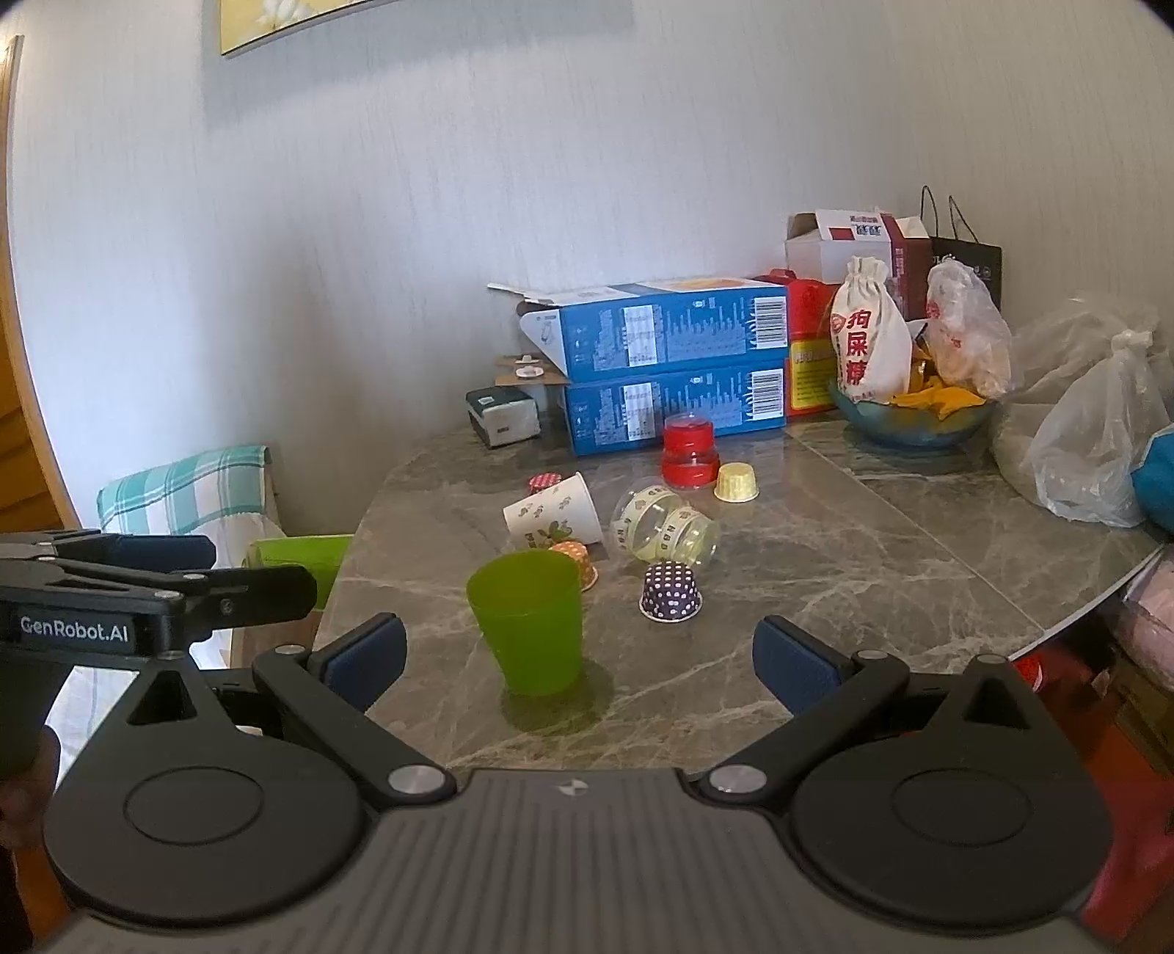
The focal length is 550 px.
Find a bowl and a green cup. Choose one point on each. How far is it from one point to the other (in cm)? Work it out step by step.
Bowl: at (910, 428), depth ≈ 55.9 cm
Green cup: at (540, 647), depth ≈ 32.9 cm
Offset in the image plane ≈ 44.7 cm
Depth offset = 55.9 - 32.9 = 23.0 cm
Total distance = √(offset in the image plane² + depth offset²) = √(44.7² + 23.0²) = 50.3 cm
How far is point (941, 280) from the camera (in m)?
0.508
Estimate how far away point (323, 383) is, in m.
0.876
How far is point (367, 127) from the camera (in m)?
0.709
